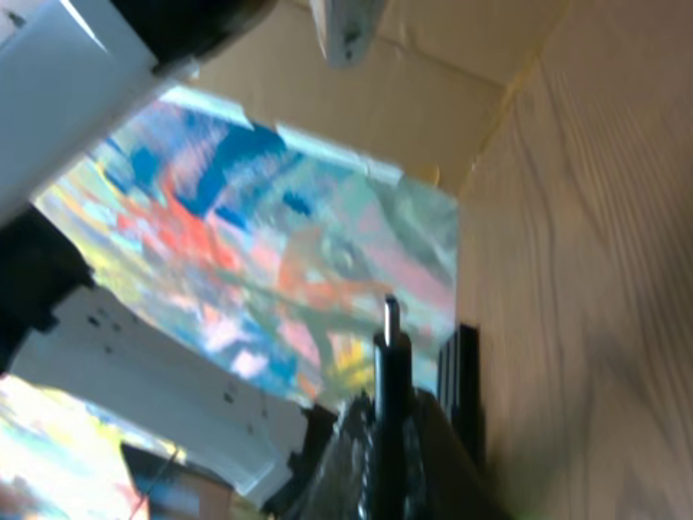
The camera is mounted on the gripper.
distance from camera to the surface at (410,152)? 0.804 meters
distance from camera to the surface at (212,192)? 0.983 meters
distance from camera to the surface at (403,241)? 0.950 meters
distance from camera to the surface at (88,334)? 0.317 meters
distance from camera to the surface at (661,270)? 0.264 meters
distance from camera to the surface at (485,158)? 0.719 meters
